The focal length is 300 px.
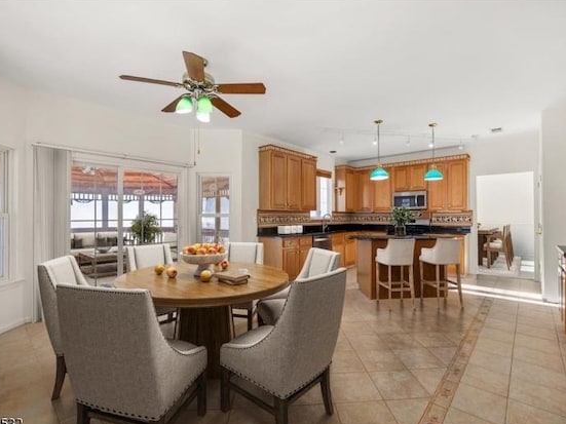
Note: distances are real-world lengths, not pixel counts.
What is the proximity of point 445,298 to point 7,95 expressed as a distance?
5732mm

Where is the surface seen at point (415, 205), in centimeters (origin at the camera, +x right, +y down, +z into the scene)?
(289, -13, 649)

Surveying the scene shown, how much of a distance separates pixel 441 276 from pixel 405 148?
3.14 metres

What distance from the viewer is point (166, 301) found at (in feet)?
5.86

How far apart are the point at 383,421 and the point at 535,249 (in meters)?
5.61

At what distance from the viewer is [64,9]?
220 centimetres

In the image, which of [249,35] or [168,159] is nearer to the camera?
[249,35]

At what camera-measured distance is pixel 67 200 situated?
3755 millimetres

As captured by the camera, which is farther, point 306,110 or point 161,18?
point 306,110

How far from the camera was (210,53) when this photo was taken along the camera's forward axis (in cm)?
273

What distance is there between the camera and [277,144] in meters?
5.85

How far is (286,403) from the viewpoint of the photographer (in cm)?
164

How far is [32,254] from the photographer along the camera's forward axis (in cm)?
354

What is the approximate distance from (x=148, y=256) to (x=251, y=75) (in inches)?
85.8

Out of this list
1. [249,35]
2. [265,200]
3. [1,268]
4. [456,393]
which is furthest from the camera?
[265,200]

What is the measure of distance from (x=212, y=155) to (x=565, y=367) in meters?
4.91

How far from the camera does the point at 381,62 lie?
9.29ft

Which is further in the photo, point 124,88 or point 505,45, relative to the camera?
point 124,88

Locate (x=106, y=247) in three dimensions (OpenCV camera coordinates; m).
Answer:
(-2.38, 0.49, 4.21)

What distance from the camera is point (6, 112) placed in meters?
3.30

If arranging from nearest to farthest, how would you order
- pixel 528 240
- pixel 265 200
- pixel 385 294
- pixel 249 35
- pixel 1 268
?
pixel 249 35 → pixel 1 268 → pixel 385 294 → pixel 265 200 → pixel 528 240

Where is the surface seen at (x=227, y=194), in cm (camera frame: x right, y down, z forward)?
(-91, -29, 507)

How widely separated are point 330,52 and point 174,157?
10.1ft
